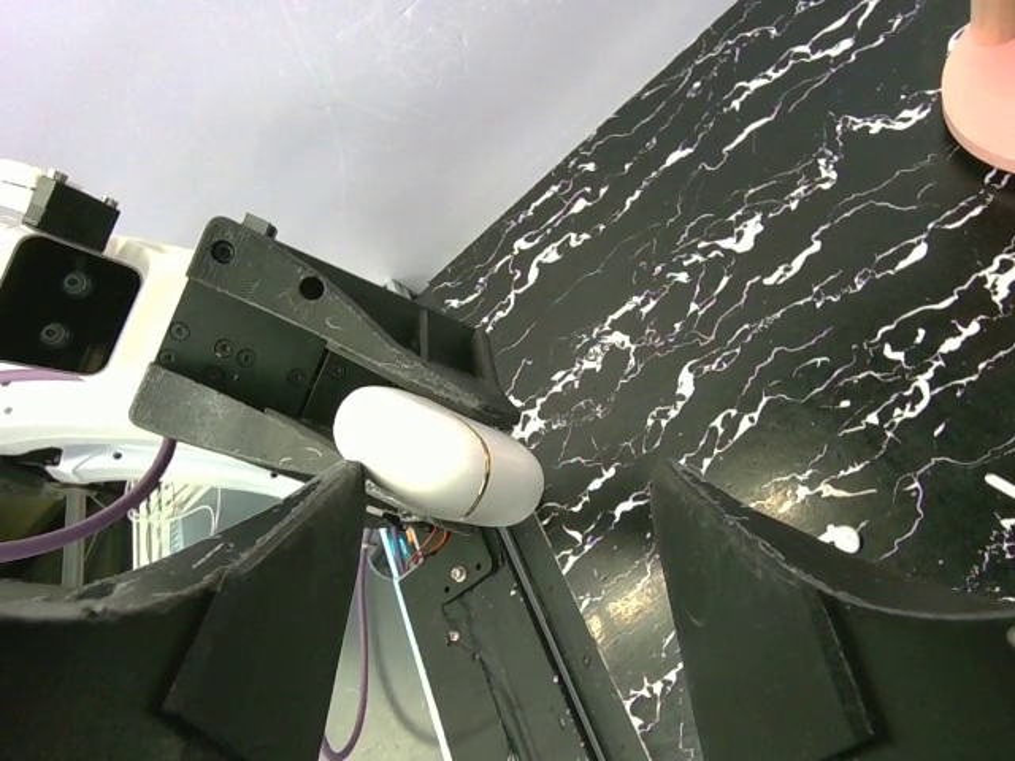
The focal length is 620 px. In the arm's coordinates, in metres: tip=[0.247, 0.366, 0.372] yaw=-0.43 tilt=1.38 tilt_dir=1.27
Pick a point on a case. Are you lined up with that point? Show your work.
Case: pixel (435, 458)
Spot straight below the gripper: (506, 467)
Offset right in the image ~ -0.009 m
Offset up in the image ~ -0.001 m
Image right, in the arm's axes = (cos(yaw), sin(yaw)) = (cos(-0.43), sin(-0.43)) = (0.909, -0.417)
Image up, in the arm's axes = (-sin(yaw), cos(yaw)) = (0.417, 0.909)
Move = offset right * image right + offset up * image up = -0.009 * (0.909, -0.417) + (-0.001) * (0.417, 0.909) = (-0.009, 0.003) m
Target = tip + move = (0.247, 0.366) + (-0.009, 0.003) = (0.238, 0.369) m
Length of the move = sqrt((-0.009)**2 + 0.003**2) = 0.009 m
Lined up (within 0.02 m)? 0.009 < 0.02, so yes
